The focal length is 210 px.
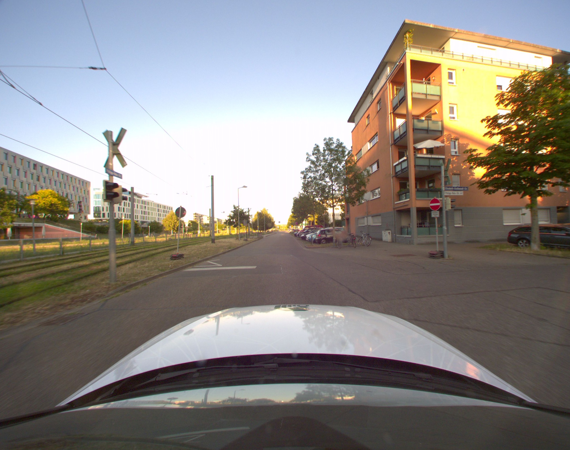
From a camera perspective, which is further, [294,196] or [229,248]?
[294,196]

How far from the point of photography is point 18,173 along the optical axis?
68.2 meters

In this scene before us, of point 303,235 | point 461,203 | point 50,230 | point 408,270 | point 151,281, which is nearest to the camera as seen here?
point 151,281

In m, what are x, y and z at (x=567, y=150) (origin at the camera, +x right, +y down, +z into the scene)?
(13.19, -3.43, 10.12)

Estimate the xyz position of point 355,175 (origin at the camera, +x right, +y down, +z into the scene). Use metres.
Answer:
(5.06, -3.61, 16.18)

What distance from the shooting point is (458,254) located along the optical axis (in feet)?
37.1

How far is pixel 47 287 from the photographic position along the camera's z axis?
5.97m

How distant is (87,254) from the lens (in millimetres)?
14675

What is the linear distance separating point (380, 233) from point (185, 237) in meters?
30.2

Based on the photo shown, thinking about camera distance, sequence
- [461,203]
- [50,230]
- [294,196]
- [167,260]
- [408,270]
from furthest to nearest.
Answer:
[50,230] > [294,196] > [461,203] > [167,260] > [408,270]

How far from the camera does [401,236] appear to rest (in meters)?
17.9

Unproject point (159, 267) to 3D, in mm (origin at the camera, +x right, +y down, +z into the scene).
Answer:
(-5338, 1777, 8824)

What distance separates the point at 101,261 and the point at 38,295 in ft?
22.6

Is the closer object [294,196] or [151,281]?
[151,281]

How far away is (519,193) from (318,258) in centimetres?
1191

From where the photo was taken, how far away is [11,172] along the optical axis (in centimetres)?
6584

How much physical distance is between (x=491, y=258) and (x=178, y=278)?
13.4 metres

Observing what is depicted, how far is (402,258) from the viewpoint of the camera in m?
10.9

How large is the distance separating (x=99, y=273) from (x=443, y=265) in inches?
525

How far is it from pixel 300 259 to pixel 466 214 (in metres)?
14.9

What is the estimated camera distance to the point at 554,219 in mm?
18735

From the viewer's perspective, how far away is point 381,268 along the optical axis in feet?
26.8
